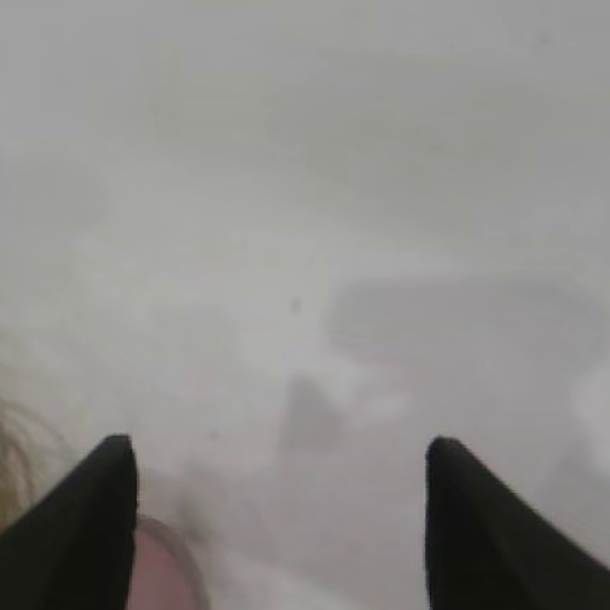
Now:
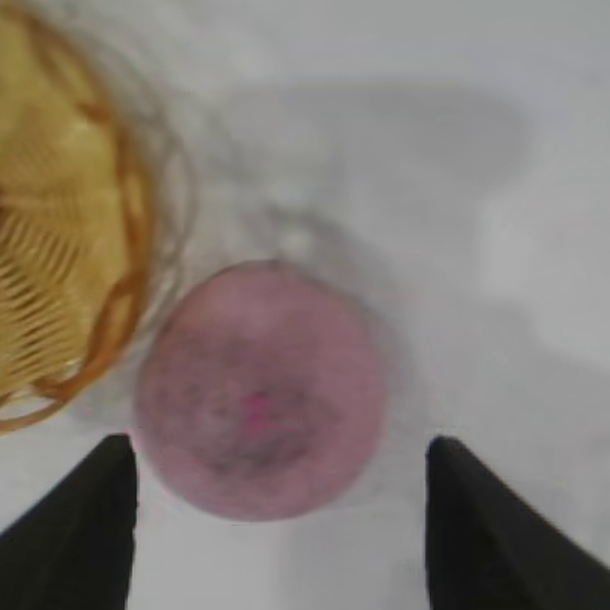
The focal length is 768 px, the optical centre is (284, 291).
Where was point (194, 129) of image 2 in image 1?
[22, 428]
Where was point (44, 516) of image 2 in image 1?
on the gripper
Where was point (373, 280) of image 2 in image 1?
[178, 505]
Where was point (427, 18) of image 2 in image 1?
[168, 299]
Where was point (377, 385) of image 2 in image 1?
[176, 595]
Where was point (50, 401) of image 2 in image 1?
out of view
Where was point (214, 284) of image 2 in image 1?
hidden
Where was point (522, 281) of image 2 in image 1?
[291, 473]
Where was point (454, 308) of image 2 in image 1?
[246, 511]
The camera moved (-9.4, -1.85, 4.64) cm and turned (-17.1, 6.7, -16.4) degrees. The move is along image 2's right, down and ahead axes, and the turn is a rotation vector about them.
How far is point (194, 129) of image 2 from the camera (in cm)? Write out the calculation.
In image 1: (22, 428)
Lens distortion: small
Corrected for the turn = (22, 428) rotated by (17.1, -6.7, 16.4) degrees = (-81, 103)
Parallax in x = -81 − 194 = -275 px
Pixels from centre = -81 − 284 = -365 px
Depth = (focal length × move right − pixels from centre × move ahead) / parallax = (768 × (-9.4) − (-365) × 4.64) / (-275) = (-7219.2 − (-1693.6)) / (-275) = -5525.6 / (-275) = 20.1 cm
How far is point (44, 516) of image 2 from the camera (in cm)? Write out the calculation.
In image 1: it moves with the camera, so can't triangulate
Depth by eye ≈ 9.3 cm
